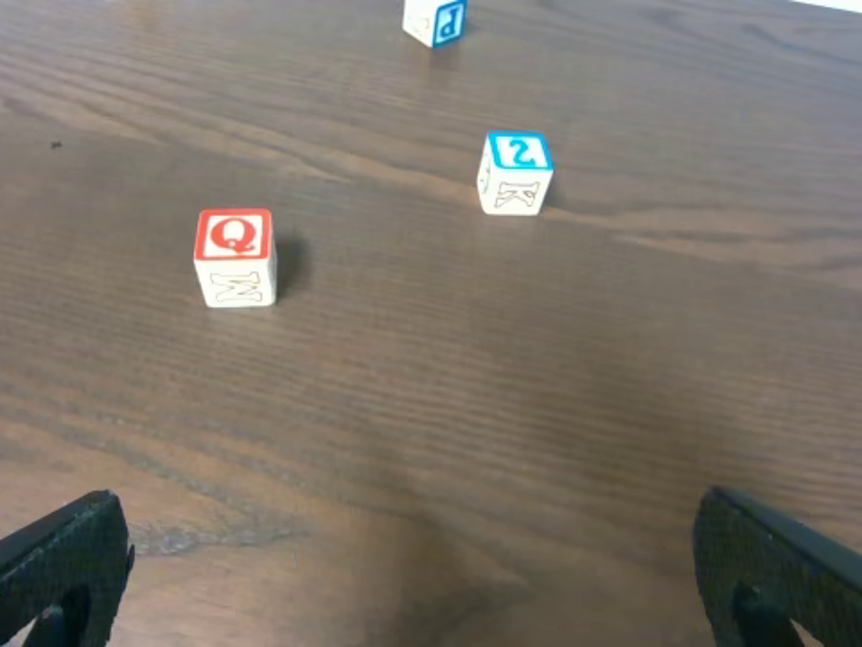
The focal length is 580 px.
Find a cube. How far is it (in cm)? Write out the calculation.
Pixel: (234, 257)
Opposite edges: (235, 209), (235, 306)
Size in the image = 306 − 209 = 97 px
Actual size ≈ 4.1 cm
Depth = focal length × actual size / size in the image = 580 × 4.1 / 97 = 24.5 cm
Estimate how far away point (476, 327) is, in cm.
26.1
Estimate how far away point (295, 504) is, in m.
0.21
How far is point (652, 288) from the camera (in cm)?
28.4
